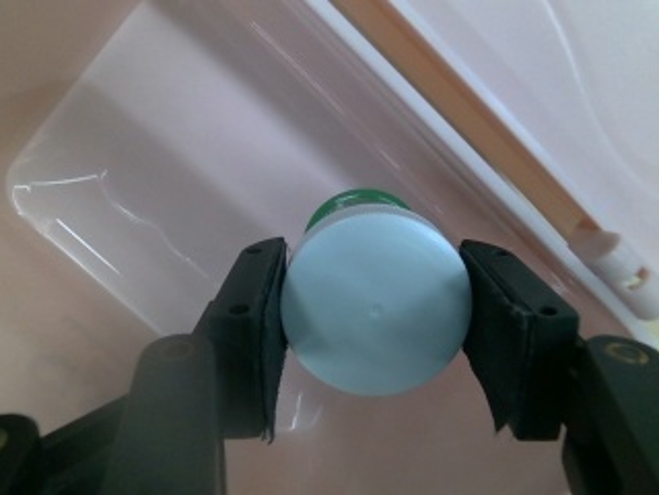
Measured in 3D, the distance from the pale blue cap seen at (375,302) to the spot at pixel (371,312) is 0.2 cm.
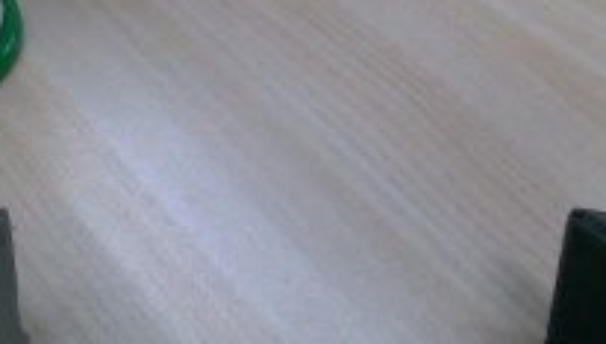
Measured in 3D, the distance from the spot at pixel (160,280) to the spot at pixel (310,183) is 3.2 cm.
